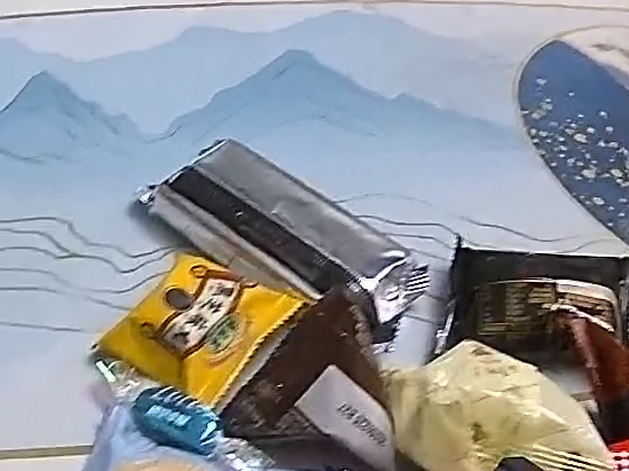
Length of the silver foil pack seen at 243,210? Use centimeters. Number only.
10.8

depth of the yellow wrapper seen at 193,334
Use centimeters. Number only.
29.4

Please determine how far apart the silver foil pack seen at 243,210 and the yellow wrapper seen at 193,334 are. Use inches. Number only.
2.6

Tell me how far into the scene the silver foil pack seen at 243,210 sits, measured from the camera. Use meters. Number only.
0.340

